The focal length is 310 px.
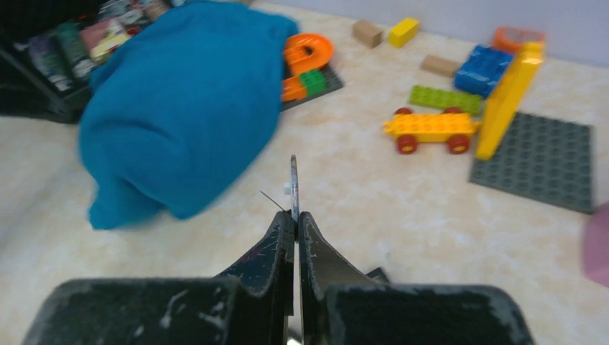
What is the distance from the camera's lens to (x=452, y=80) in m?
0.475

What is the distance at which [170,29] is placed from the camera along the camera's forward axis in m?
0.449

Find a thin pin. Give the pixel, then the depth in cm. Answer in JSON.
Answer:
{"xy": [272, 200], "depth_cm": 40.0}

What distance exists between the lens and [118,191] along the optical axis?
34.7cm

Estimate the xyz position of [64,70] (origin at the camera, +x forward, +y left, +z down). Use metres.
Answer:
(0.506, 0.396, -0.171)

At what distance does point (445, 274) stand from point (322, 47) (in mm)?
379

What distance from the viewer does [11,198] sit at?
0.453 m

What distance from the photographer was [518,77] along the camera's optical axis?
30.6 centimetres

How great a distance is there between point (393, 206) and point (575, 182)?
211 millimetres

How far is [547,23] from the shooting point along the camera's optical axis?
44.7 centimetres

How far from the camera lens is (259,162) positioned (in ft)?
1.422

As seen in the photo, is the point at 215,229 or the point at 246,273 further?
the point at 215,229

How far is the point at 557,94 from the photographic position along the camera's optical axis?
43.7cm

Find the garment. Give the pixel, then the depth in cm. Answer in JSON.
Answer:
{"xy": [179, 108], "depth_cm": 36.3}

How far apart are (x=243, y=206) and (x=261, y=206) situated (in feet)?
0.078

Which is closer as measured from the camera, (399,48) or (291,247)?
(291,247)

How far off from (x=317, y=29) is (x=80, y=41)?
0.416 meters

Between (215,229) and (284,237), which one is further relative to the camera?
(215,229)

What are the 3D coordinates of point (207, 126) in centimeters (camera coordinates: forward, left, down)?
(37.5, 11.8, -5.8)
